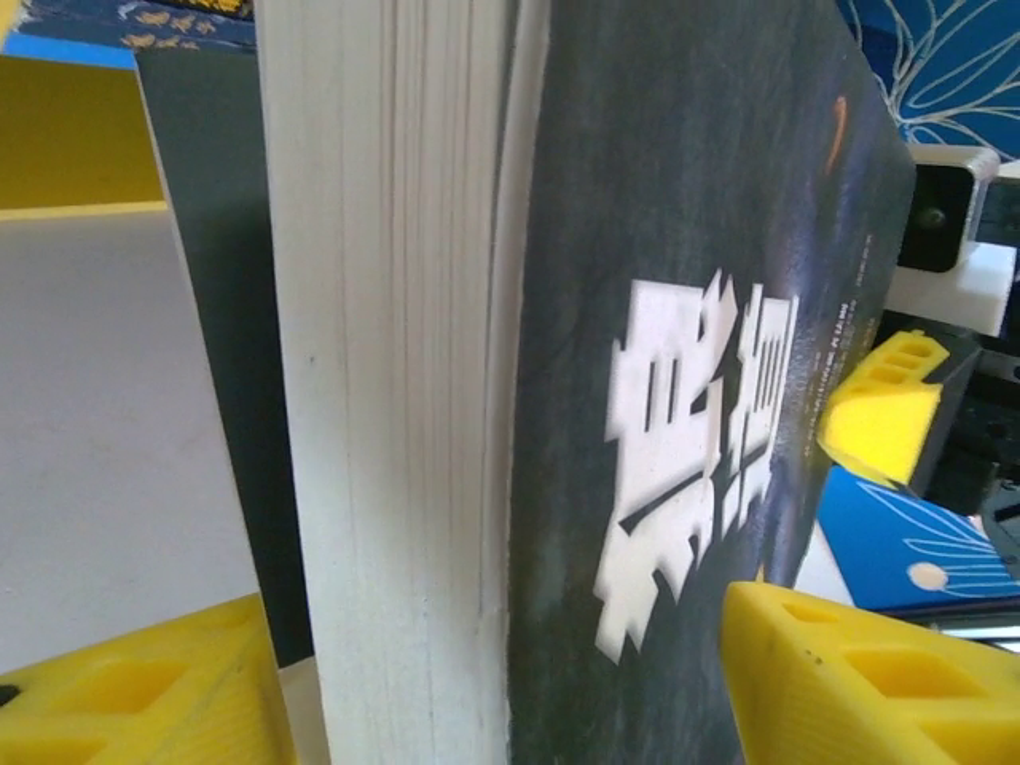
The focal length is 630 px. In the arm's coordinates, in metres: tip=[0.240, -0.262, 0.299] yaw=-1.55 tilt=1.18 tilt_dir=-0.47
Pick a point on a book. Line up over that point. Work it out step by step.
Book: at (585, 238)
Where the gripper would land: (11, 691)
Gap right in the image ≈ -0.035 m (measured in the arm's xy plane; from this camera angle, the point appears right of the landing spot)
Gap up in the image ≈ 0.026 m
Image right, in the arm's axes = (cos(yaw), sin(yaw)) = (cos(-1.55), sin(-1.55)) = (0.021, -1.000)
Image up, in the arm's axes = (-sin(yaw), cos(yaw)) = (1.000, 0.021)
Move = gap right * image right + gap up * image up = -0.035 * (0.021, -1.000) + 0.026 * (1.000, 0.021) = (0.025, 0.036) m
Goal = tip + move = (0.240, -0.262) + (0.025, 0.036) = (0.265, -0.226) m
Distance to move = sqrt(0.025^2 + 0.036^2) = 0.044 m
Lined up before the move (within 0.02 m)? 0.044 >= 0.02, so no
